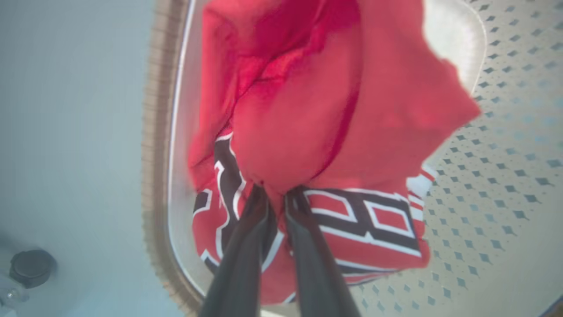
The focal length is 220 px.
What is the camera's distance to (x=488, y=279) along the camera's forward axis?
13.7 centimetres

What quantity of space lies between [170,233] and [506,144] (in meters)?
0.246

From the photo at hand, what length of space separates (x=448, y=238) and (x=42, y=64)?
1.591ft

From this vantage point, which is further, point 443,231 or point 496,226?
point 443,231

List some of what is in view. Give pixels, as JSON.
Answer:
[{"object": "jersey", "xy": [365, 220]}]

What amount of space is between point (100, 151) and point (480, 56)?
433 mm

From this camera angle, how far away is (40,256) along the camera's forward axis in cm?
34.5

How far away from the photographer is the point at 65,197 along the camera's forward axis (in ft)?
1.022

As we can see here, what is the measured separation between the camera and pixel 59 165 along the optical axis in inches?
11.70

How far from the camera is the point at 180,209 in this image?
134 mm

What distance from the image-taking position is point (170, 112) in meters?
0.106

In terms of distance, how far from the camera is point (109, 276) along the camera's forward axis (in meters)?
0.345

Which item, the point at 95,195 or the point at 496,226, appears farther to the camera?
the point at 95,195

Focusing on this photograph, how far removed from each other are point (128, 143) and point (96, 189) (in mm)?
95

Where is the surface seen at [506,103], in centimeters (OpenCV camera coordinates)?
(17.7, -3.8, 16.0)

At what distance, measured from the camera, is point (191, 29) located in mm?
95

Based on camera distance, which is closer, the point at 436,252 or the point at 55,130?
the point at 436,252

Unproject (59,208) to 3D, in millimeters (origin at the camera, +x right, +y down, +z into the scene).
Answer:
(-340, 85, 319)
